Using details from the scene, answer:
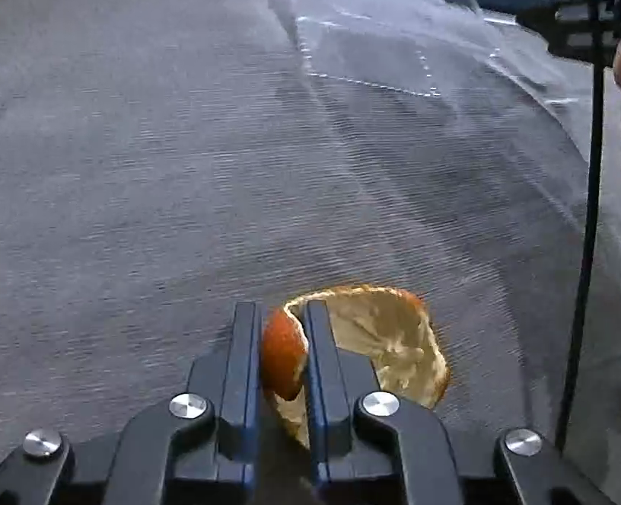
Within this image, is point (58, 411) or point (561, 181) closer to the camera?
point (58, 411)

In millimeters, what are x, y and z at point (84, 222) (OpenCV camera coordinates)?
(-68, -8, 130)

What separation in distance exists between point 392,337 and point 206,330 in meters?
0.052

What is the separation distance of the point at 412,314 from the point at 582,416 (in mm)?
111

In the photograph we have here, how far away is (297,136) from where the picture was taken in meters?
0.170

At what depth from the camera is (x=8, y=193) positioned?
0.405 ft

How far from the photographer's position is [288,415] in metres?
0.118

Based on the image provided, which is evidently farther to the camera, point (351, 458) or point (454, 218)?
point (454, 218)

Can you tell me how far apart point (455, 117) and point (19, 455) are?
21.1cm

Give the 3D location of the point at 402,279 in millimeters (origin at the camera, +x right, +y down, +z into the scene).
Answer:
(32, 10, 162)

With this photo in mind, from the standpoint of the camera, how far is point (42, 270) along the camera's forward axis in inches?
4.72

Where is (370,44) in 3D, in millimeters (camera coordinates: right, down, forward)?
(30, -99, 208)

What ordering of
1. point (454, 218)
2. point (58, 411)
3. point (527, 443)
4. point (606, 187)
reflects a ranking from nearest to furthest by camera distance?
1. point (527, 443)
2. point (58, 411)
3. point (454, 218)
4. point (606, 187)

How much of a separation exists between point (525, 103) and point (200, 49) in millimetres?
180

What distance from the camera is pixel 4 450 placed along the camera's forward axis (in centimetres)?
9.8

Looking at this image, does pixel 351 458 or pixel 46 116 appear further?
pixel 46 116

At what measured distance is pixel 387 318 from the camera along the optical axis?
5.04 inches

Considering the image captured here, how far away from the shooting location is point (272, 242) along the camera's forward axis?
0.492ft

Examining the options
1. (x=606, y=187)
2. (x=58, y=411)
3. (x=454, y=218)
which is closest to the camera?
(x=58, y=411)

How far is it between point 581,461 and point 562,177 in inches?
5.62

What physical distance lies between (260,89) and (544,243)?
143mm

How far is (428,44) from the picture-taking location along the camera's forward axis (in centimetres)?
22.6

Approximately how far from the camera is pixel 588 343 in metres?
0.183
